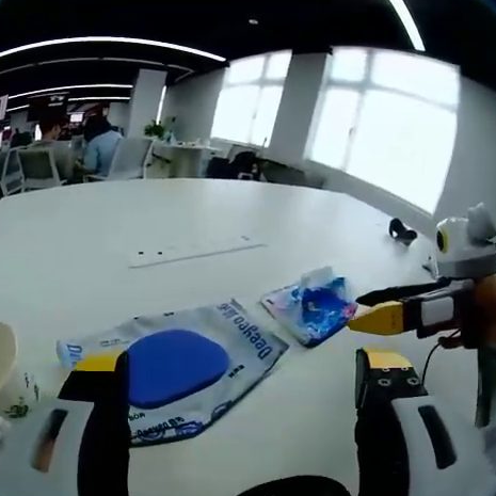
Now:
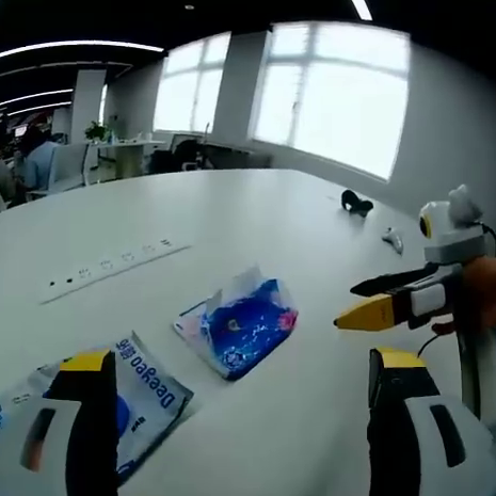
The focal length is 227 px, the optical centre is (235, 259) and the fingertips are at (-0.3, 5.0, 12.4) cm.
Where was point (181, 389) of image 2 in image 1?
[279, 343]
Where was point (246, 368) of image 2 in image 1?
[320, 340]
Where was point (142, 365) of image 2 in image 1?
[244, 323]
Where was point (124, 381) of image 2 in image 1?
[225, 335]
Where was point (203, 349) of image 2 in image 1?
[287, 321]
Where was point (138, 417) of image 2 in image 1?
[237, 365]
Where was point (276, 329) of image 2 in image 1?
[341, 315]
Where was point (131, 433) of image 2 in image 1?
[229, 378]
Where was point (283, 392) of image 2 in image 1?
[346, 362]
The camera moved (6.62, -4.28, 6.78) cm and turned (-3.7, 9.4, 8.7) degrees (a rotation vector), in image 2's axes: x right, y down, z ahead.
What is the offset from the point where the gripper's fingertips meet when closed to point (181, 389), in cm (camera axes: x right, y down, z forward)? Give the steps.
In image 1: (279, 343)
Lens distortion: too large to triangulate
Depth by eye ~ 16.8 cm
Right of the camera ~ -4.6 cm
Down from the camera ~ 11.3 cm
From the fingertips = (right, down, depth) - fingertips = (-4.6, 11.3, 16.8) - (-0.3, 5.0, 12.4) = (-4.3, 6.3, 4.4) cm
Between the fingers? no
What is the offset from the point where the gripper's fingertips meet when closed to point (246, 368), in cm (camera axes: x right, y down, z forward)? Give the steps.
In image 1: (320, 340)
Lens distortion: large, but it mostly cancels out here
Corrected for the turn = (320, 340) rotated by (3.7, -9.4, -8.7) degrees = (288, 310)
Parallax in y = 310 - 368 = -58 px
Pixels from centre = 310 - 259 = 51 px
Depth = (focal length * move down - pixels from centre * move ahead) / parallax = (227 * (-4.28) - 51 * 6.78) / (-58) = (-971.56 - 345.78) / (-58) = -1317.34 / (-58) = 22.7 cm
Right of the camera ~ 1.2 cm
Down from the camera ~ 11.9 cm
From the fingertips = (right, down, depth) - fingertips = (1.2, 11.9, 22.7) - (-0.3, 5.0, 12.4) = (1.5, 6.9, 10.3) cm
Between the fingers? no
